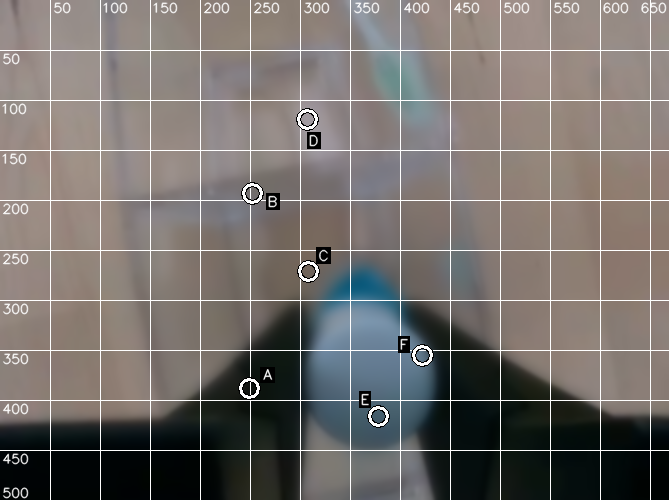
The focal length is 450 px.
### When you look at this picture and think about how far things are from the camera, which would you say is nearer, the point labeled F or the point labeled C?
the point labeled F

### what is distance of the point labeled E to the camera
7.8 centimetres

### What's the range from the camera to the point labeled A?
6.5 centimetres

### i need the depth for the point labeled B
16.7 centimetres

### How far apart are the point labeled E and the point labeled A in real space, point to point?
2.5 centimetres

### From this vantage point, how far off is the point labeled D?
16.7 centimetres

